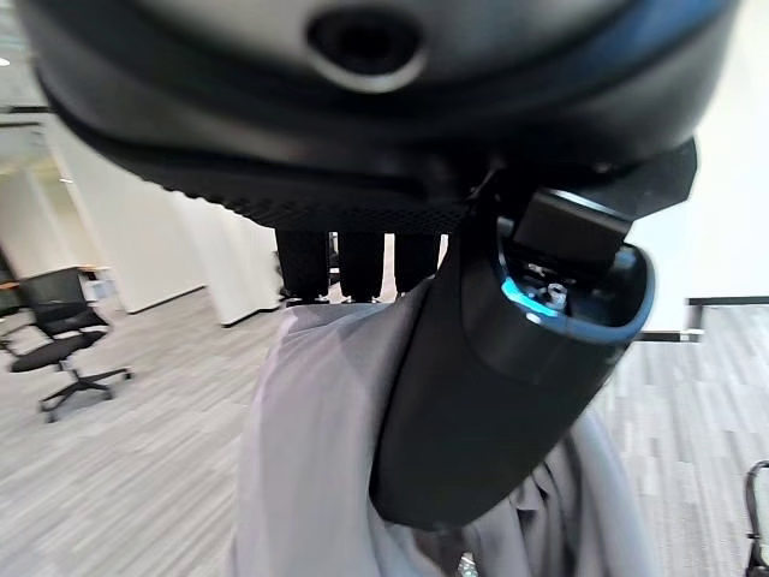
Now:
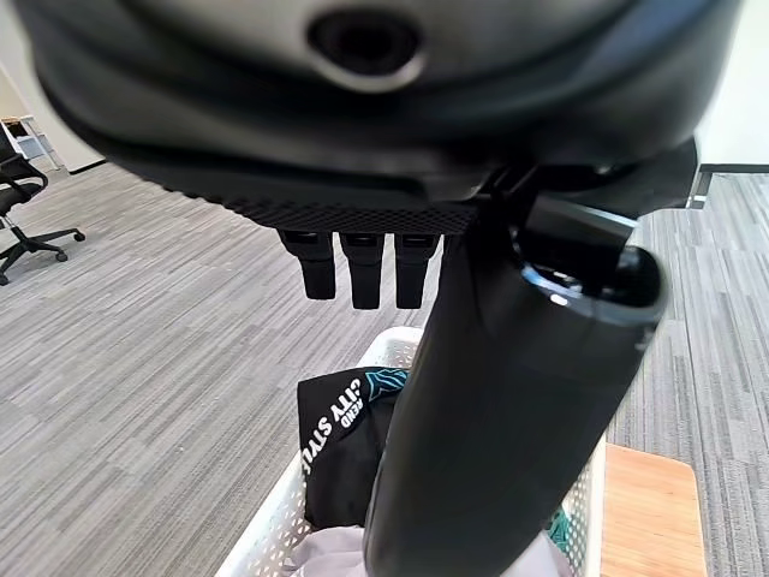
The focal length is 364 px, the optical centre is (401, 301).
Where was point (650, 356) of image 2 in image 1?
[661, 502]
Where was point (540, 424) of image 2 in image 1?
on the gripper
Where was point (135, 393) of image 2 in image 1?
[154, 542]
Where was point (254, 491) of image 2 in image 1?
out of view
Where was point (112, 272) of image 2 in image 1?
[151, 410]
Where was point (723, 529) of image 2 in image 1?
out of view
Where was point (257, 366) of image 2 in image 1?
hidden
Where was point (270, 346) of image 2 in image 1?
hidden
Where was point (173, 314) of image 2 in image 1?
[200, 455]
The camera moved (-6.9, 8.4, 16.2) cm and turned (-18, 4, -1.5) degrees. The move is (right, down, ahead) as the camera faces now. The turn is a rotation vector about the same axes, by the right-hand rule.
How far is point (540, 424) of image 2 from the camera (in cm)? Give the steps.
In image 1: it moves with the camera, so can't triangulate
Estimated depth ≈ 7.4 cm
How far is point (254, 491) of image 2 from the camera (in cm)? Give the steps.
In image 1: out of view, so can't triangulate
Estimated depth ≈ 96.0 cm
